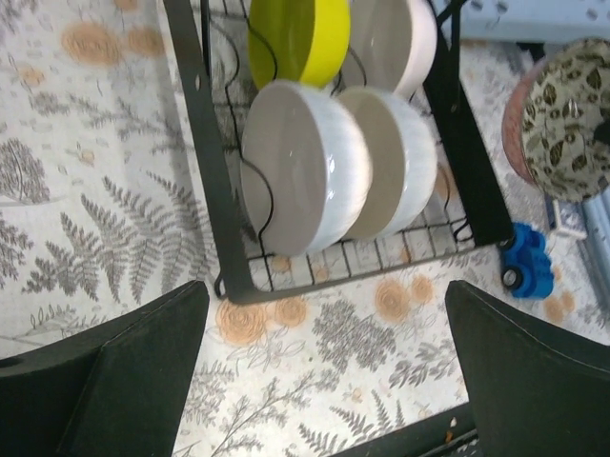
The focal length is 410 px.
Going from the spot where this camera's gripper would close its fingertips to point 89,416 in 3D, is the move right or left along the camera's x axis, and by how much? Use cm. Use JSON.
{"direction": "left", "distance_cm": 4.9}

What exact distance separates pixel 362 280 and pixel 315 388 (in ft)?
0.34

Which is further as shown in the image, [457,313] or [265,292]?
[265,292]

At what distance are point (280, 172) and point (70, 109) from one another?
158mm

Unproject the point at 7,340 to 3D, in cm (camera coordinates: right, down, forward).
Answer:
(-17.2, 6.5, 24.7)

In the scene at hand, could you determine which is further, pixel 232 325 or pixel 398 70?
pixel 398 70

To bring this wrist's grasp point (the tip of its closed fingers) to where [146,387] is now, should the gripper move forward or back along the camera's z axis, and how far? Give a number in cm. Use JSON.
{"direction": "back", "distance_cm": 4.7}

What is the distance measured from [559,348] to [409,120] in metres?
0.22

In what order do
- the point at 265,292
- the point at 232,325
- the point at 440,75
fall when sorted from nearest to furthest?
the point at 265,292 → the point at 232,325 → the point at 440,75

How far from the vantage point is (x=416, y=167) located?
0.27 metres

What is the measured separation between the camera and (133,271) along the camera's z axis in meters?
0.29

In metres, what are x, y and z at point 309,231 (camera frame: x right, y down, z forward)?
(0.003, 0.002, 0.256)

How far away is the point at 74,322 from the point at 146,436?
194 mm

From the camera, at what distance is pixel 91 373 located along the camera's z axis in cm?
8.0

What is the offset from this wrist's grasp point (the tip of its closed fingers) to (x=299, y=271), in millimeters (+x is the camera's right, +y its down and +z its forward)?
(-13, 16, 199)

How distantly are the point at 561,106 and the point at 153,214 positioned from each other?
13.25 inches

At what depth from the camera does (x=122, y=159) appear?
309 millimetres

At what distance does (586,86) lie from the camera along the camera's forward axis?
31.0cm

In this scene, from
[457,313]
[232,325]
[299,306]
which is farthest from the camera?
[299,306]

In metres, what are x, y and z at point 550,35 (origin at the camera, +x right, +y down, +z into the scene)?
(0.363, -0.286, 0.578)

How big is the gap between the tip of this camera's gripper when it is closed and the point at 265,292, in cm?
11.3

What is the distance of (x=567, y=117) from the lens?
32.7 centimetres

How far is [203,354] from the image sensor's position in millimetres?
293

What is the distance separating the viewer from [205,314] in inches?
5.81

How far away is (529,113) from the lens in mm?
323

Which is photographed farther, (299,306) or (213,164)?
(299,306)

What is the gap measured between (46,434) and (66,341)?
27 mm
